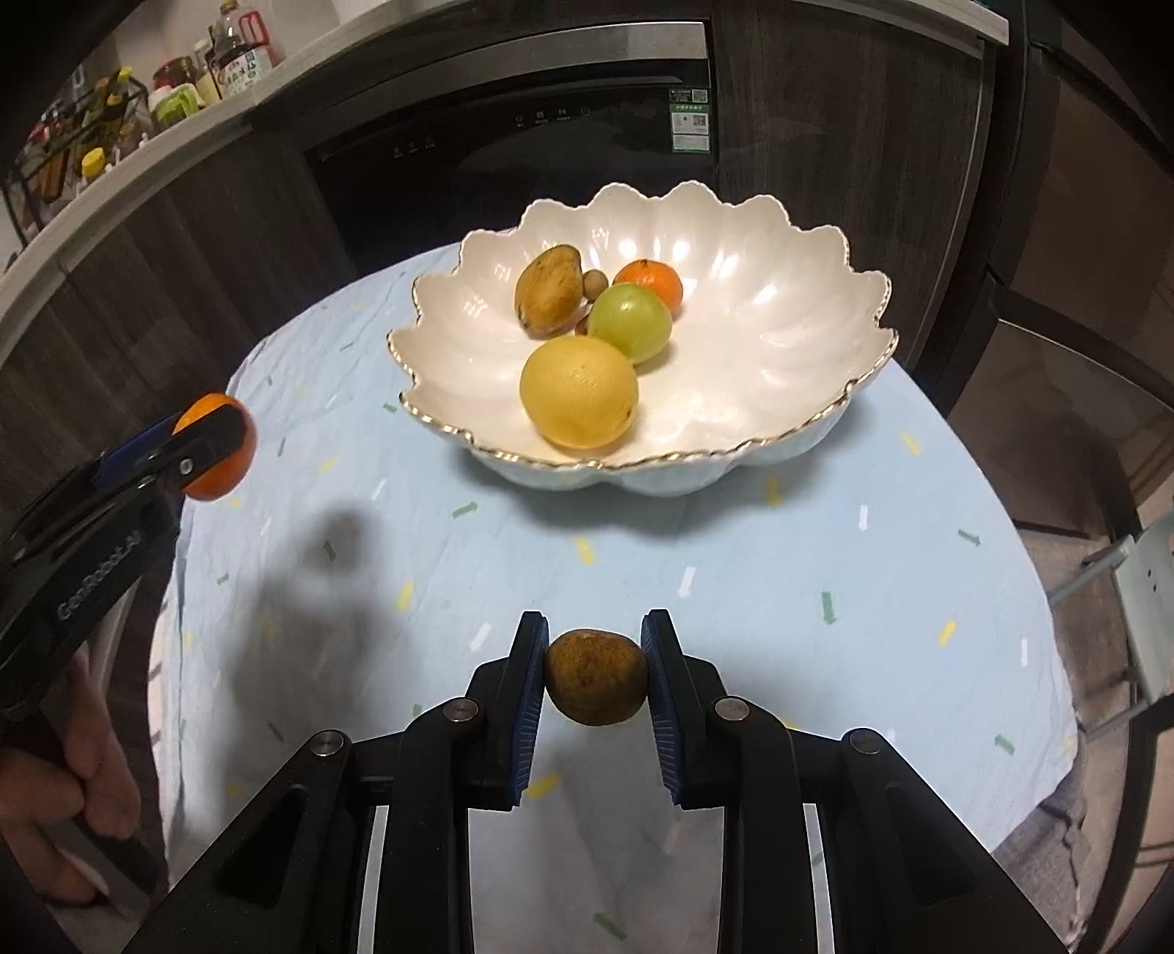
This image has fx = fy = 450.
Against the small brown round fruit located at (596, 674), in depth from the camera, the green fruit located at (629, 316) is farther.
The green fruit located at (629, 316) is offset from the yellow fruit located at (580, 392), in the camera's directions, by 0.025 meters to the right, 0.052 meters up and 0.033 meters forward.
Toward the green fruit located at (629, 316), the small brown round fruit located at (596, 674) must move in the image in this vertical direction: up.
